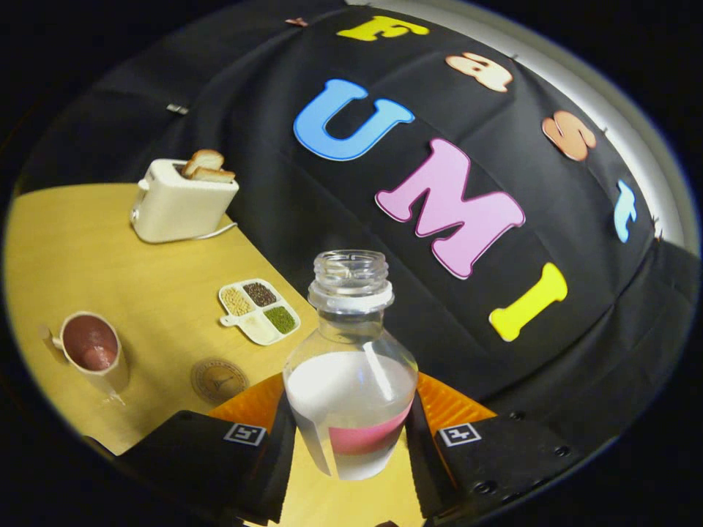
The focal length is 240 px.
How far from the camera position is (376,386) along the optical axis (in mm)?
80

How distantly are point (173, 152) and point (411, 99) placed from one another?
950mm

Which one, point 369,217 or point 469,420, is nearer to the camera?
point 469,420

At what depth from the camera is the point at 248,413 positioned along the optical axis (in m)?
0.078

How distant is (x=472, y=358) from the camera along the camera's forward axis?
0.654 metres

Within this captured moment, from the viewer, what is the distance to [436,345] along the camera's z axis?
26.41 inches

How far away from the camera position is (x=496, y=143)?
51.4 cm

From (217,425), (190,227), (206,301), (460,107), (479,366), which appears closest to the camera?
(217,425)

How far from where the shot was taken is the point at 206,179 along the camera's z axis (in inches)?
15.70

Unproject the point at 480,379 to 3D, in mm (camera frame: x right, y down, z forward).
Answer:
(455, 464, 661)

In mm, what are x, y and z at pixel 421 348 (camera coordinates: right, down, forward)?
(218, 304, 683)

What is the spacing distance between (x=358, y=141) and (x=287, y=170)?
23.1cm

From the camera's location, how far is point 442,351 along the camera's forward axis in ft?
2.202

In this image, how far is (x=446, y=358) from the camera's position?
0.673 metres

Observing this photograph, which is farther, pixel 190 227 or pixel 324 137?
pixel 324 137

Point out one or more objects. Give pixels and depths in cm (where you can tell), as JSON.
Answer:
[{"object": "yellow worktop", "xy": [101, 241]}, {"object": "cup", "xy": [92, 350]}, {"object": "bottle", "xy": [350, 366], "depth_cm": 8.5}, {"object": "toaster", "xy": [181, 205], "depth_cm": 36.7}, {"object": "coaster", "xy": [219, 380], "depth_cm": 26.4}]

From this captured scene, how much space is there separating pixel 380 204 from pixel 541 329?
27.52 inches

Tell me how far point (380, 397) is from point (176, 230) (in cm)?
52.6
